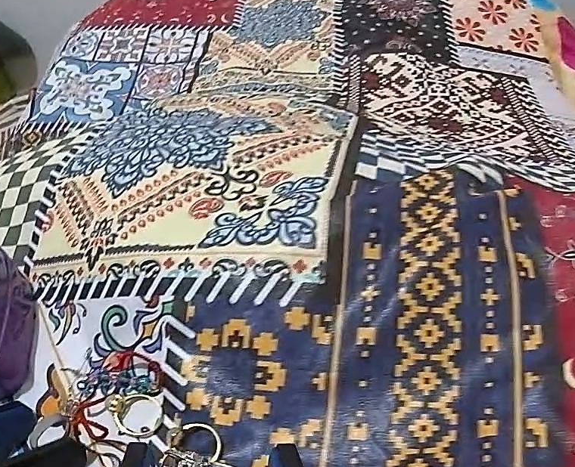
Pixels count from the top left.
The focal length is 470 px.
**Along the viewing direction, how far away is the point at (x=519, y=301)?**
17 cm.

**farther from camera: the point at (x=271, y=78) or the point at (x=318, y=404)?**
The point at (x=271, y=78).

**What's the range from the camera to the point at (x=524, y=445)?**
13 cm.

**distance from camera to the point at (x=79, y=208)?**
25 cm.

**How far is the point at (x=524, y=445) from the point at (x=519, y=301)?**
6 cm.

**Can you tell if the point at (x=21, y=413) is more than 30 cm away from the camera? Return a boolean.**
False

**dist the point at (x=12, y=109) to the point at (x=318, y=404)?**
110 cm.

